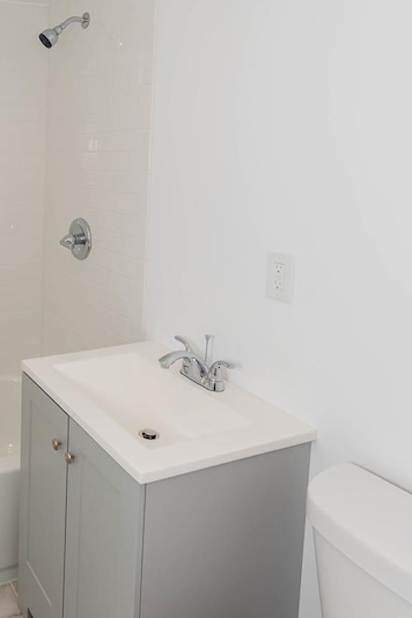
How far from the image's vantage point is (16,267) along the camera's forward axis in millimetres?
3336

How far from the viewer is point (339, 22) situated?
5.30 ft

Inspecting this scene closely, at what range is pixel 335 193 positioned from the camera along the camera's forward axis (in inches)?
65.3

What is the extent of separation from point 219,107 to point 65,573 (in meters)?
1.37

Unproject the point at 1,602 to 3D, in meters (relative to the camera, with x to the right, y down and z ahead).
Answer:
(-0.70, 1.01, 2.37)

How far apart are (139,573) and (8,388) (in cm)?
203

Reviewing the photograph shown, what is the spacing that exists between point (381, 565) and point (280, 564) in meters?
0.58

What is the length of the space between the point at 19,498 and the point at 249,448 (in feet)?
3.63

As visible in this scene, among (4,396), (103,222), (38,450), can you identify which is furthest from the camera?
(4,396)

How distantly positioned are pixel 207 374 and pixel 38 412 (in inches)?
19.9

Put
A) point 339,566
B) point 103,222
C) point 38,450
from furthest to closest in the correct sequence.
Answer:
point 103,222
point 38,450
point 339,566

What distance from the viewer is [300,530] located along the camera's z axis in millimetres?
1796

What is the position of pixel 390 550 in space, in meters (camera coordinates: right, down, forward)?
(0.31, 0.41, 1.23)

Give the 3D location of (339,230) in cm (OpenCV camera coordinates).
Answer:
(30, -17, 165)

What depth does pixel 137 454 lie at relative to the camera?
154cm

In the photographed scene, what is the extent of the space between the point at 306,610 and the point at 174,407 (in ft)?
2.04

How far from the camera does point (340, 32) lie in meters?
1.61

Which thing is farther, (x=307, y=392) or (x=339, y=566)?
(x=307, y=392)

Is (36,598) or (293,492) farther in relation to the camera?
(36,598)

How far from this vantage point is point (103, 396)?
211 cm

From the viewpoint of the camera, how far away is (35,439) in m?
2.09

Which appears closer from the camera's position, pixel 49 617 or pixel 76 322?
pixel 49 617

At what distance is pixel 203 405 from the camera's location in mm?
1942
